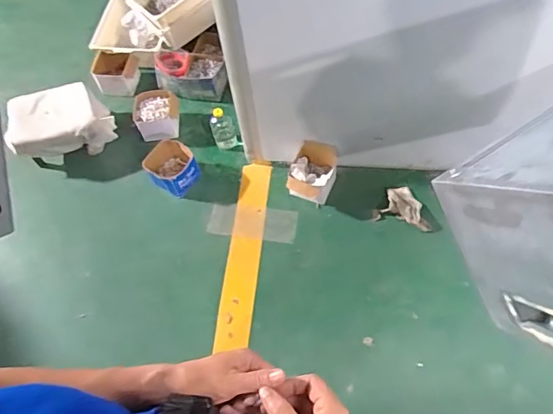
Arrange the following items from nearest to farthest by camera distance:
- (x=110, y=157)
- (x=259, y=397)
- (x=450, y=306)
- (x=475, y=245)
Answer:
(x=259, y=397)
(x=475, y=245)
(x=450, y=306)
(x=110, y=157)

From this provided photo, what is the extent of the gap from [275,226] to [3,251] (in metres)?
0.894

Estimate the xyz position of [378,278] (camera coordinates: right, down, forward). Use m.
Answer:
(0.329, 0.230, 1.517)

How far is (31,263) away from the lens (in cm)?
158.4

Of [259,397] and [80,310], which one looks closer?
[259,397]

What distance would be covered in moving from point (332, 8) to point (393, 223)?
723 mm

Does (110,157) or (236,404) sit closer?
(236,404)

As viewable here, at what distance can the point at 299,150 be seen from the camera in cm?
158.2

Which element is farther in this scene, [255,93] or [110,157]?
[110,157]

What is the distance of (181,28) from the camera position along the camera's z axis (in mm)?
1830

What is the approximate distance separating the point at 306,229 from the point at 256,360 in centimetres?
114.2

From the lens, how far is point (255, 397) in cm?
45.6

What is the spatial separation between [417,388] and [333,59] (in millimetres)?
954

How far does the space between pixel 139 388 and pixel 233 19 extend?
39.27 inches

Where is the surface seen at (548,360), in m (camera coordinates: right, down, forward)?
(0.749, 0.422, 1.273)

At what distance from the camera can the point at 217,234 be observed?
5.203 ft

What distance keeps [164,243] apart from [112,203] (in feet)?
0.822

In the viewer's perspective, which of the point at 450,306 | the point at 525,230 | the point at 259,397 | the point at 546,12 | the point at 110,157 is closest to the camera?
the point at 259,397

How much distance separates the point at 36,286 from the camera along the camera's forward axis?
1.541m

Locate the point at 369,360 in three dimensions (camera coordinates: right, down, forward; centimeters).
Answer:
(27.6, 45.6, 139.6)

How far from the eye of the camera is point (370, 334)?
143.5 cm

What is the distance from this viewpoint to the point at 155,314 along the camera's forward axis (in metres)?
1.498

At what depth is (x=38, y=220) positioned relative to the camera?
64.16 inches
